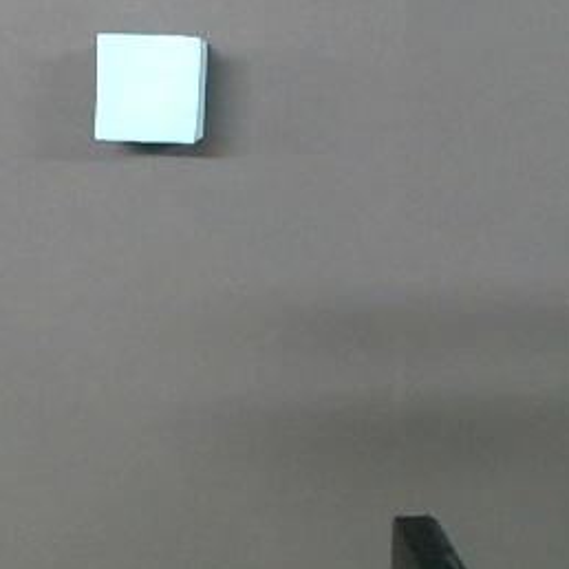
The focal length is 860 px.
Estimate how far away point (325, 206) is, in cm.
54.8
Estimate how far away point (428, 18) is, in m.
0.522
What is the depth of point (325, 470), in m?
0.583
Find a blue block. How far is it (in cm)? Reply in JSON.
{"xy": [146, 76], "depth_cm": 47.9}
